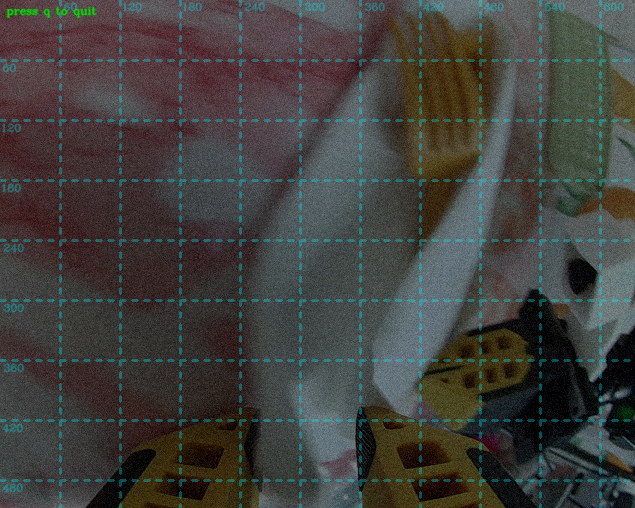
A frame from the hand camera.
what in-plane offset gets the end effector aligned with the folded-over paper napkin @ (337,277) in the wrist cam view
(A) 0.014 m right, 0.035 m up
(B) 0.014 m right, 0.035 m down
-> A
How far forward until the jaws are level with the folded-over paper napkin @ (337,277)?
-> 0.019 m
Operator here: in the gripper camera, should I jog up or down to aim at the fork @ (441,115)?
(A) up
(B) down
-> A
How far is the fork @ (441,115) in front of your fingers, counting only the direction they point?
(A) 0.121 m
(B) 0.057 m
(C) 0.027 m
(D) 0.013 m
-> C
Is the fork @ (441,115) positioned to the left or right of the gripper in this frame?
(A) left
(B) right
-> B
